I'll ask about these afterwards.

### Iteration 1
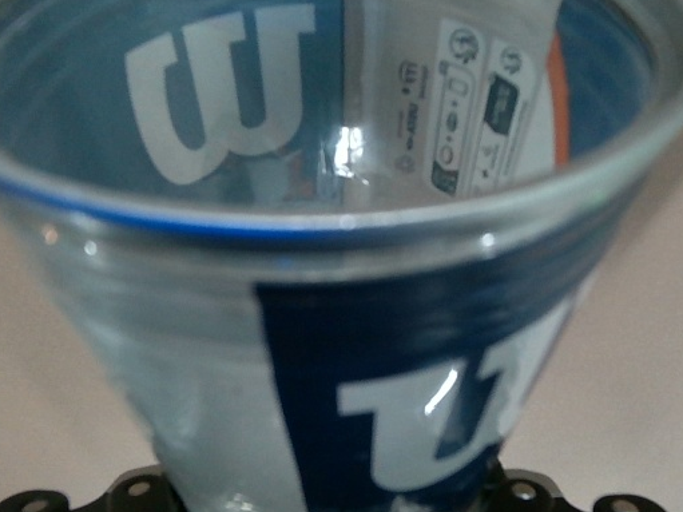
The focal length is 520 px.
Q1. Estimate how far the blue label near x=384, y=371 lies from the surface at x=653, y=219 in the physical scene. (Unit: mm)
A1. My estimate is 80 mm.

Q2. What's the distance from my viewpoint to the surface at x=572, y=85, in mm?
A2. Around 117 mm.

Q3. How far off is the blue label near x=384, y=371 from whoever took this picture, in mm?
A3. It's roughly 102 mm from the lens.


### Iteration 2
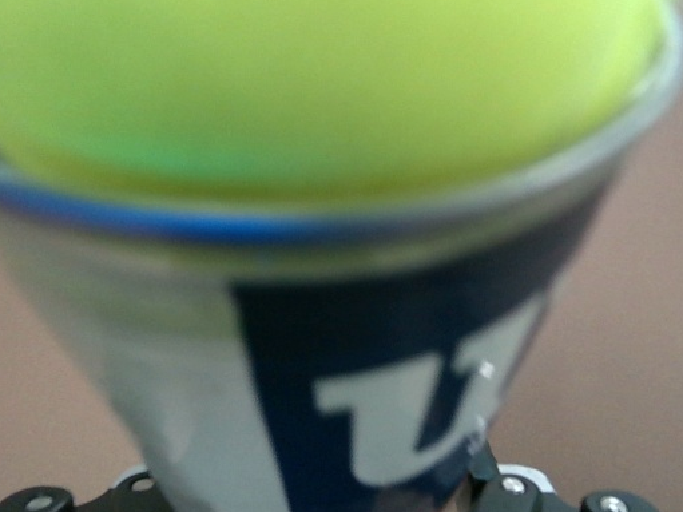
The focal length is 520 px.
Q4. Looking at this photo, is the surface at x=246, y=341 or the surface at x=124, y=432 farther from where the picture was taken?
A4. Looks like the surface at x=124, y=432.

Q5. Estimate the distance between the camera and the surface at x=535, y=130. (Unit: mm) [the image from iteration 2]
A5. Somewhere near 208 mm.


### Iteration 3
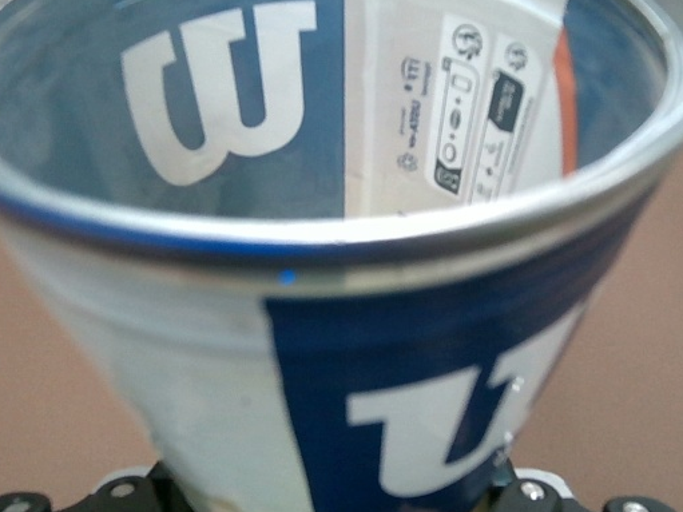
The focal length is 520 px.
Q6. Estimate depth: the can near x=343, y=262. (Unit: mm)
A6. Somewhere near 65 mm.

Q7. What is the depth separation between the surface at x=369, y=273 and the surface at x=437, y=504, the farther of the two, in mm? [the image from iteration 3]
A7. Something like 35 mm.

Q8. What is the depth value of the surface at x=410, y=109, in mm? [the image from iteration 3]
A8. It's 154 mm away.

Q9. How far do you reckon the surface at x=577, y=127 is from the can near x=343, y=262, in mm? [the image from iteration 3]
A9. About 88 mm apart.

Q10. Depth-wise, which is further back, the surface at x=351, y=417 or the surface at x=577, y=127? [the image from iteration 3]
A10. That's the surface at x=577, y=127.

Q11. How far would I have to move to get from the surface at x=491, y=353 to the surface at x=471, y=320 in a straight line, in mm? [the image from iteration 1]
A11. Roughly 18 mm in a straight line.

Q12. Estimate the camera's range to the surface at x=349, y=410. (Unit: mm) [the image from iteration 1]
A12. 93 mm or so.

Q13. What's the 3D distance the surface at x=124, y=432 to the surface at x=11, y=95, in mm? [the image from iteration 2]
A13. Just about 143 mm.

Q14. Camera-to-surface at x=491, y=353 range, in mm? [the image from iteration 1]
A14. Around 139 mm.

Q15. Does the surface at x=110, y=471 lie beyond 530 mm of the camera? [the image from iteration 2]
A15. No.

